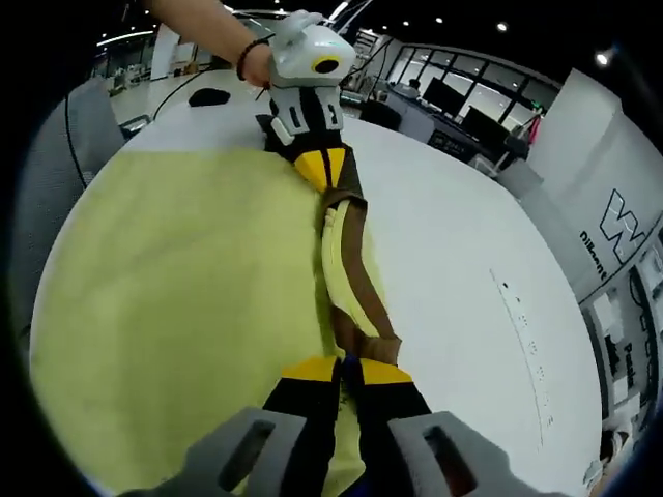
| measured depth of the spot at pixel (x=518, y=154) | 156 cm |
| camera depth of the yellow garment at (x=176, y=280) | 11 cm |
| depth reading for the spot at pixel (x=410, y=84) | 334 cm |
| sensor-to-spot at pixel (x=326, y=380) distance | 8 cm |
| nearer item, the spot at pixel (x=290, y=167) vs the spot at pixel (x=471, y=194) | the spot at pixel (x=290, y=167) |
